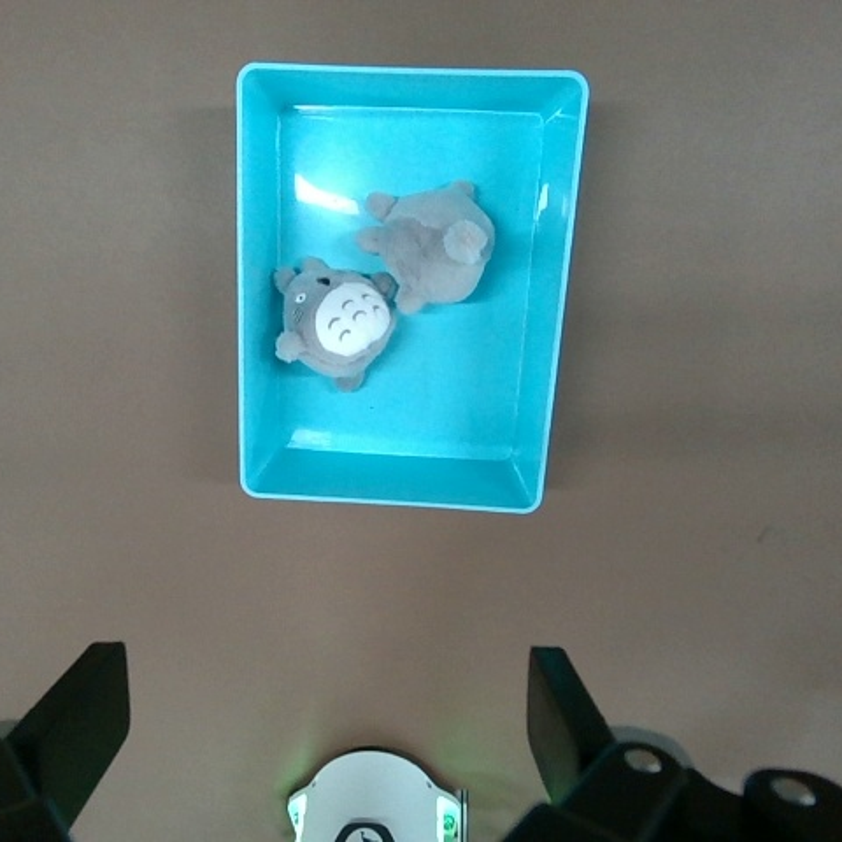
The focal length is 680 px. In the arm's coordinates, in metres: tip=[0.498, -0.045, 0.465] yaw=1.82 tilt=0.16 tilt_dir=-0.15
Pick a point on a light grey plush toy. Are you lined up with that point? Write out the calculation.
Light grey plush toy: at (432, 241)
Spot straight below the gripper: (391, 374)
Offset right in the image ≈ 0.035 m
Offset up in the image ≈ 0.114 m
Image right, in the arm's axes = (cos(yaw), sin(yaw)) = (cos(1.82), sin(1.82)) = (-0.247, 0.969)
Image up, in the arm's axes = (-sin(yaw), cos(yaw)) = (-0.969, -0.247)
Move = offset right × image right + offset up × image up = 0.035 × (-0.247, 0.969) + 0.114 × (-0.969, -0.247) = (-0.119, 0.006) m
New position = tip + move = (0.498, -0.045) + (-0.119, 0.006) = (0.379, -0.039) m
Distance to move = √((-0.119)² + 0.006²) = 0.119 m
Lined up (within 0.02 m)? 0.119 ≥ 0.02, so no
